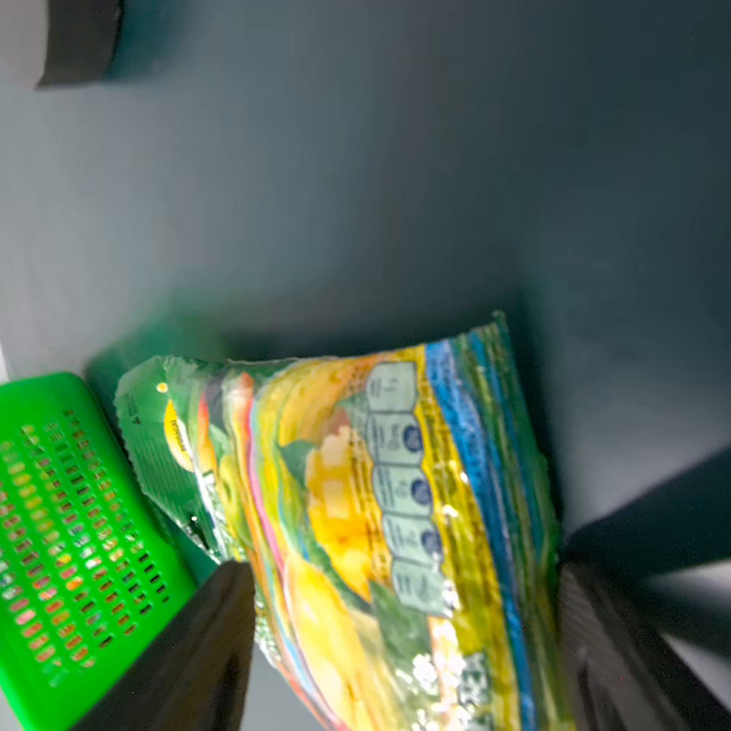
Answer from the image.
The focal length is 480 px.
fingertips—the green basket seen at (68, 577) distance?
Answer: 28.7 centimeters
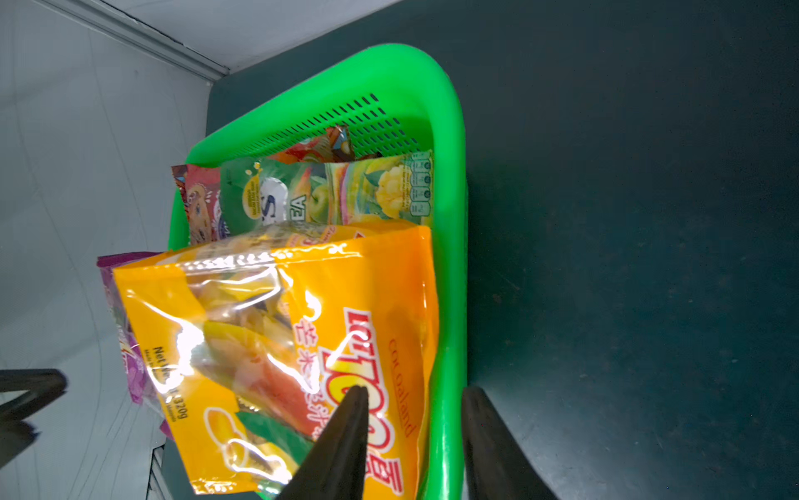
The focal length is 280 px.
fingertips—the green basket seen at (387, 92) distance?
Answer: 16.5 centimeters
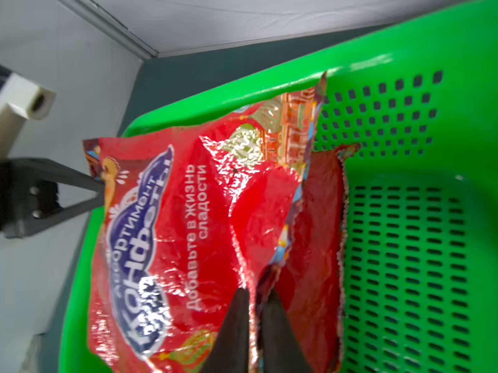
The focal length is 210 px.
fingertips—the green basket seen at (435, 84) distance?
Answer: 13.8 centimeters
